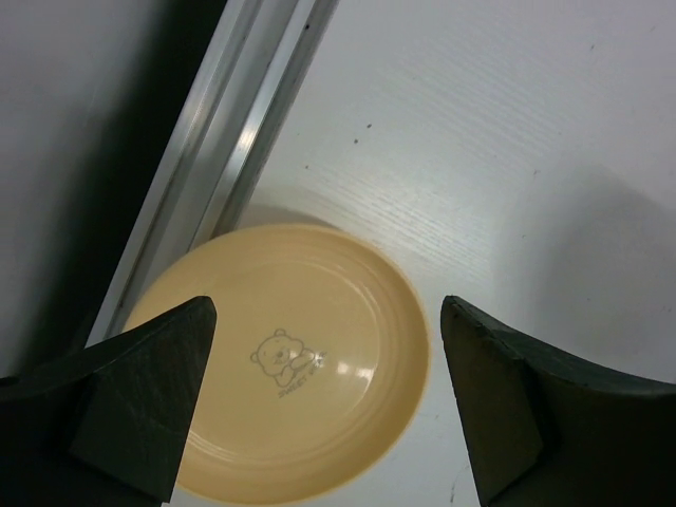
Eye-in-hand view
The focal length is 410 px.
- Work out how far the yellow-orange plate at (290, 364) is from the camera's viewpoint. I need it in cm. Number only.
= 28.3
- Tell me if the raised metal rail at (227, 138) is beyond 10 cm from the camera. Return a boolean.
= True
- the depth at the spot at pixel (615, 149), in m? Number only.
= 0.305
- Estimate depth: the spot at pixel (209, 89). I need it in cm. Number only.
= 24.4
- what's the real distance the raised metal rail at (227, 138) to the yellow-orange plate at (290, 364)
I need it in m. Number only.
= 0.153
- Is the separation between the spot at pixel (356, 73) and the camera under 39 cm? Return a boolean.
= True
